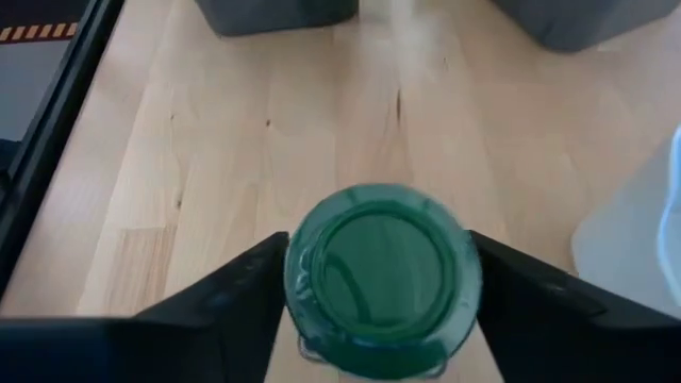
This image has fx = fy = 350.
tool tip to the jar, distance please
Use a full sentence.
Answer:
The separation between the fingertips and the jar measures 0.036 m.
